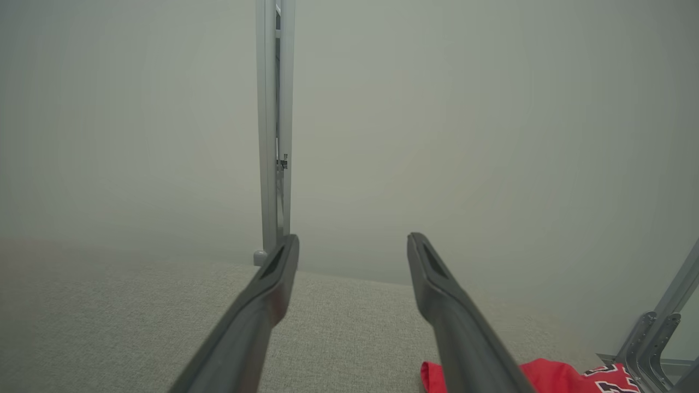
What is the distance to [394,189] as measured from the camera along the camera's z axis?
62.0cm

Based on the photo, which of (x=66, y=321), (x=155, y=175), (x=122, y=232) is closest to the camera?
(x=66, y=321)

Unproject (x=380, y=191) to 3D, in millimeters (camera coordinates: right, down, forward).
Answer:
(72, -62, 626)

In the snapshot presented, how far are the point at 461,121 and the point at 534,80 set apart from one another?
15.2 cm

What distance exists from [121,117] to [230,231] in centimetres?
36.1

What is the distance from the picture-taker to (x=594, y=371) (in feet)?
0.80

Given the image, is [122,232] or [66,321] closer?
[66,321]

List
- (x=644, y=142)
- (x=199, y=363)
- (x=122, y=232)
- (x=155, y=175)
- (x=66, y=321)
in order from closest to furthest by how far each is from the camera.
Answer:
1. (x=199, y=363)
2. (x=66, y=321)
3. (x=644, y=142)
4. (x=155, y=175)
5. (x=122, y=232)

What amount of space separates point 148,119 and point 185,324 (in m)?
0.56

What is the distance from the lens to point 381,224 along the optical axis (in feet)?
2.15

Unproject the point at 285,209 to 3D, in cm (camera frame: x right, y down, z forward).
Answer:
(-15.9, -2.1, 67.1)

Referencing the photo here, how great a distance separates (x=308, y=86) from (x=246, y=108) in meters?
0.15

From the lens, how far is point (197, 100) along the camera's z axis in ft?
1.93

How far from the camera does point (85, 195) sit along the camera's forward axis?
0.70m

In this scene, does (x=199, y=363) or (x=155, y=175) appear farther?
(x=155, y=175)

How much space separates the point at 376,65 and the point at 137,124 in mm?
562

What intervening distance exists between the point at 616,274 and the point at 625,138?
32.9cm

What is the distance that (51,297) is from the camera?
0.30m

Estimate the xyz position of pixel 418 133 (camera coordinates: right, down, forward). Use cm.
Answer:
(14.7, -18.1, 57.2)

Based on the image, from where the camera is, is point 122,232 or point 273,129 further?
point 122,232

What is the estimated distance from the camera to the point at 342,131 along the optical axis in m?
0.59

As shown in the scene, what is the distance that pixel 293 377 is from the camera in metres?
0.24

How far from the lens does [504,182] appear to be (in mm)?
587
